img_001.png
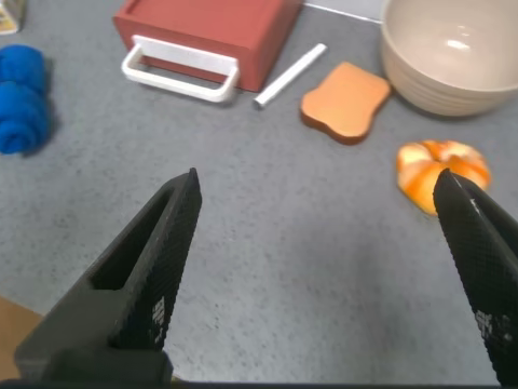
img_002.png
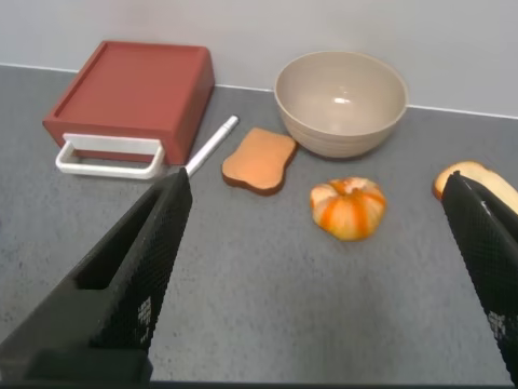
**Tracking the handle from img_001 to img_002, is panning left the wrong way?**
No.

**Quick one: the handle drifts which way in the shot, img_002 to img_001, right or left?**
Right.

